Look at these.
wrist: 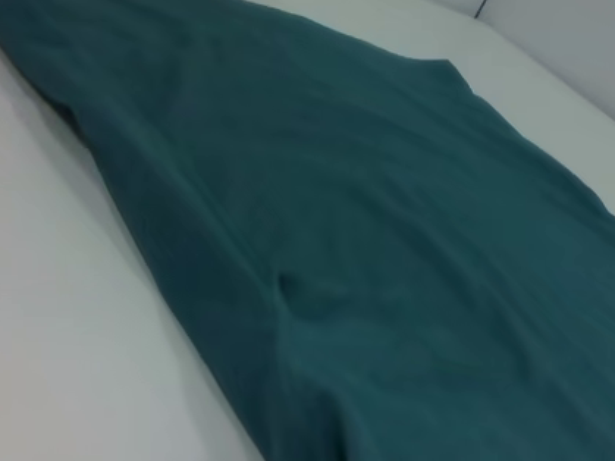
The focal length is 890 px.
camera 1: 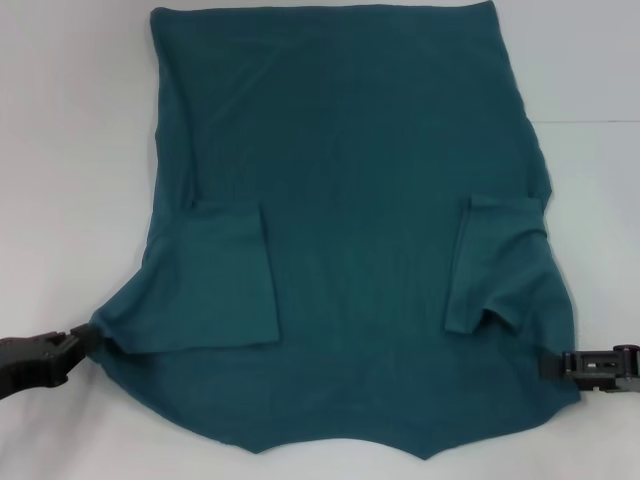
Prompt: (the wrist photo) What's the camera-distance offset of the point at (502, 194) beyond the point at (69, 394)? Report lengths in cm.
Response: about 37 centimetres

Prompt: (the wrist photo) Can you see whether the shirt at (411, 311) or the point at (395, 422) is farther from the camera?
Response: the shirt at (411, 311)

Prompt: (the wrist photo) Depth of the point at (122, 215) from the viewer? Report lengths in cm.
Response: about 37 centimetres

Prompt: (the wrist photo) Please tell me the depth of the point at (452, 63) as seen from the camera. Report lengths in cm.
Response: about 89 centimetres

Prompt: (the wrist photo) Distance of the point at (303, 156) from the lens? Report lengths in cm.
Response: about 52 centimetres

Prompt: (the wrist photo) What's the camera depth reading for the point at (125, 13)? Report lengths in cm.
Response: about 58 centimetres

